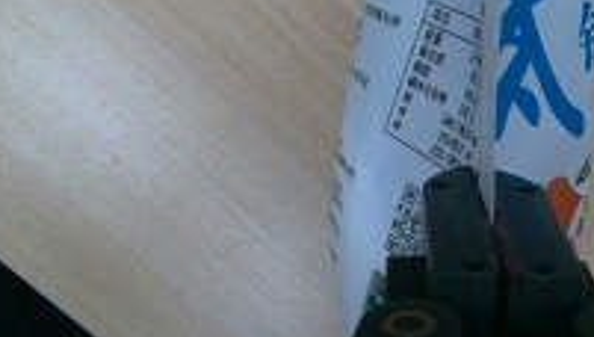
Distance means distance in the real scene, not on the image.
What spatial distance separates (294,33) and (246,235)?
6.9cm

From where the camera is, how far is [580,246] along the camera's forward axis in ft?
0.661

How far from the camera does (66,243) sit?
23.4 cm

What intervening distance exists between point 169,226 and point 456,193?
0.144 metres

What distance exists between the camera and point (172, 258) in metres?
0.227

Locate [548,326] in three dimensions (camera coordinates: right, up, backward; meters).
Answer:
(0.030, -0.019, -0.073)

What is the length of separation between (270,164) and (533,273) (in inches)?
5.95

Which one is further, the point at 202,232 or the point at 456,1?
the point at 202,232

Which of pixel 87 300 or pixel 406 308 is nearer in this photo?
pixel 406 308

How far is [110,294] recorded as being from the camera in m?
0.231

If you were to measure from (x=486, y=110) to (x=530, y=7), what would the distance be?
0.061ft

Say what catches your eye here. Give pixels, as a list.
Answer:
- packet (480, 25)

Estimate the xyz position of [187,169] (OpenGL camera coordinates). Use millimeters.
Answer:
(-35, -1, -225)

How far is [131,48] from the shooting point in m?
0.227

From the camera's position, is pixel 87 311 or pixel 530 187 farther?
pixel 87 311

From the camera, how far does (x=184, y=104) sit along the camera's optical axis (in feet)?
0.738

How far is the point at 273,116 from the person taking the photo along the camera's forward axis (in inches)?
8.64

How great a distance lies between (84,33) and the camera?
0.755ft
